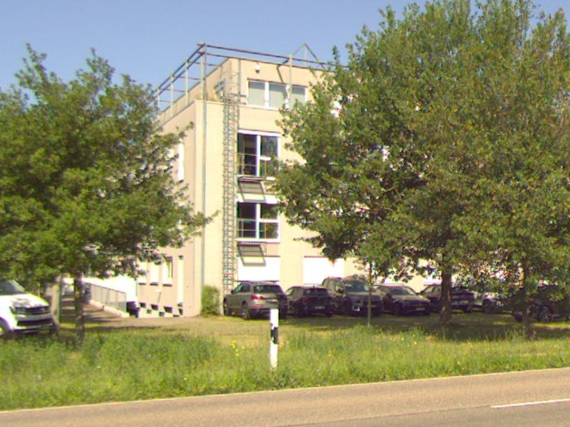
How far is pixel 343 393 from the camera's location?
9629 millimetres

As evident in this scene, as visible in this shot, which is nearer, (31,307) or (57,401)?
(57,401)

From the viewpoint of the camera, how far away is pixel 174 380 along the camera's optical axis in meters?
10.8

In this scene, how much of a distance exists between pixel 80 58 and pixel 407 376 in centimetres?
1183

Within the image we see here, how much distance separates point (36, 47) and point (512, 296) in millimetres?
13924

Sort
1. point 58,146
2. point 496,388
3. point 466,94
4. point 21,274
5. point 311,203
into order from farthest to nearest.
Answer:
point 311,203, point 466,94, point 21,274, point 58,146, point 496,388

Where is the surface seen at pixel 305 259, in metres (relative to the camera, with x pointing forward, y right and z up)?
(44.10, 1.20, -2.44)

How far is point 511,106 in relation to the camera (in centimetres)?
2246

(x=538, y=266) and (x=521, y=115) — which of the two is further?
(x=538, y=266)

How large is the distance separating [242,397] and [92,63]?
1168 centimetres

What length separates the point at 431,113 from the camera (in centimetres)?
2243

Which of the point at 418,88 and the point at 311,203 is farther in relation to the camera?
the point at 311,203

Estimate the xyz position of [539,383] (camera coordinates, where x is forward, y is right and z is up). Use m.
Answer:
(9.82, 3.29, -2.13)

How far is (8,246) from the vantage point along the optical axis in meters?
17.3

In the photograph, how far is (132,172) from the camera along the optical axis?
20.5 meters

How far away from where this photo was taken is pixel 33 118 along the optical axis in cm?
1824

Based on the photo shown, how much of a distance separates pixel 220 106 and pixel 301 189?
16.6m

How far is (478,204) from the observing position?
20.9 m

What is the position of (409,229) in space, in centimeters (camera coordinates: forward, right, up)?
(2476, 393, -46)

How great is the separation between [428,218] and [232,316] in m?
13.9

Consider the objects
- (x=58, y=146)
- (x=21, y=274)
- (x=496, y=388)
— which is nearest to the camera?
(x=496, y=388)

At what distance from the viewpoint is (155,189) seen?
2066 centimetres

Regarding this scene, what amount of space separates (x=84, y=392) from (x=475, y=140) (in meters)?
14.1
